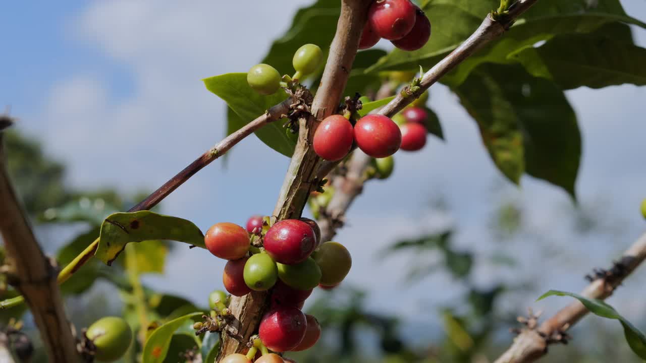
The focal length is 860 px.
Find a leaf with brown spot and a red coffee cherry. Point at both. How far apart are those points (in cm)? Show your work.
Leaf with brown spot: pixel (143, 231), depth ≈ 24.8 cm
Red coffee cherry: pixel (290, 241), depth ≈ 23.4 cm
Offset across the image ≈ 4.3 cm
Depth offset = 24.8 − 23.4 = 1.4 cm
Distance = √(offset across the image² + depth offset²) = √(4.3² + 1.4²) = 4.5 cm
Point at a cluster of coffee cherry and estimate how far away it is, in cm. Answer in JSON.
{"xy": [278, 275], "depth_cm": 25.1}
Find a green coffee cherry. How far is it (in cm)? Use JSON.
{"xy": [110, 338], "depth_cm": 28.5}
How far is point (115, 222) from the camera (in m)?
0.24
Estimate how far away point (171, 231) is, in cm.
25.2
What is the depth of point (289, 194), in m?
0.25
